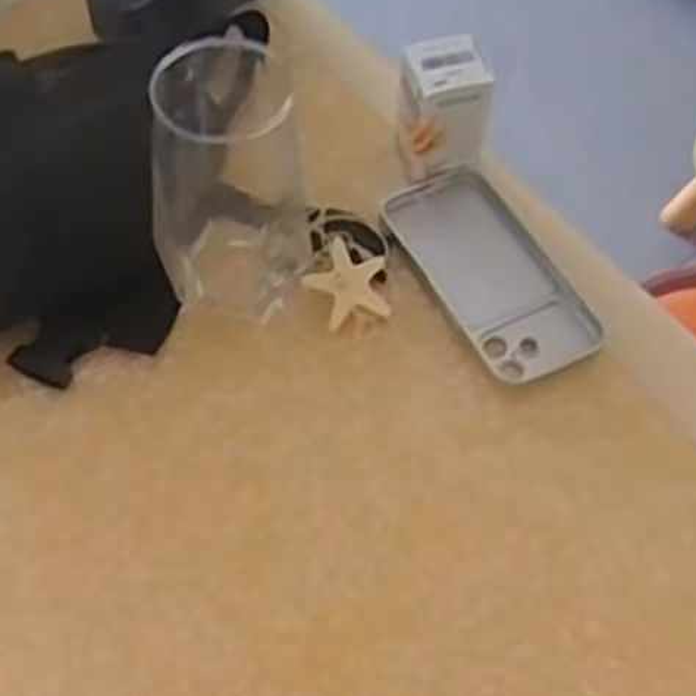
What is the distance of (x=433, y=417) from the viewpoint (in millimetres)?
589

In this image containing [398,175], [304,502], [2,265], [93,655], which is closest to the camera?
[93,655]

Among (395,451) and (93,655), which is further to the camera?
(395,451)

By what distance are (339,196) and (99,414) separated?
21.8 cm

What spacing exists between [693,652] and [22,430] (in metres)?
0.376

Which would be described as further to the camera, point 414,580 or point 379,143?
point 379,143

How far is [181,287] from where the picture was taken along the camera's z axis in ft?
2.039

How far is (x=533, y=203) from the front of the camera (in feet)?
2.188

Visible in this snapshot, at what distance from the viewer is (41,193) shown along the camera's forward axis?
62.1 centimetres

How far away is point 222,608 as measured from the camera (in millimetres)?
520

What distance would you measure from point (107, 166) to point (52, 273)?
0.236ft

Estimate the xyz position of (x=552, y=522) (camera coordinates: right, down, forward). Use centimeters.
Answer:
(10.8, 9.2, 55.0)

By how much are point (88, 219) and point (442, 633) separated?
31.4 centimetres

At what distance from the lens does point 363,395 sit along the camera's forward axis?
0.600 m

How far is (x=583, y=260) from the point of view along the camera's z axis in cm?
63.5

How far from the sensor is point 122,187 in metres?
0.622

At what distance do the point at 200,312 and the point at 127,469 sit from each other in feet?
0.354

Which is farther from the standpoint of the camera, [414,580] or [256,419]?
[256,419]

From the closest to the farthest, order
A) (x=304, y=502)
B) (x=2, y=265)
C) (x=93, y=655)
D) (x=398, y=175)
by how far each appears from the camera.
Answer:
(x=93, y=655)
(x=304, y=502)
(x=2, y=265)
(x=398, y=175)

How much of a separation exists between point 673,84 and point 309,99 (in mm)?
1159

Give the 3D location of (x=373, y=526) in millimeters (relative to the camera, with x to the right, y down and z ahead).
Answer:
(14, 94, 549)

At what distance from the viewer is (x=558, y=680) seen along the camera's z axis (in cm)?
50.3

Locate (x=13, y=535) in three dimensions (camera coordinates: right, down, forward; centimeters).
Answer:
(-17.8, 10.0, 54.6)
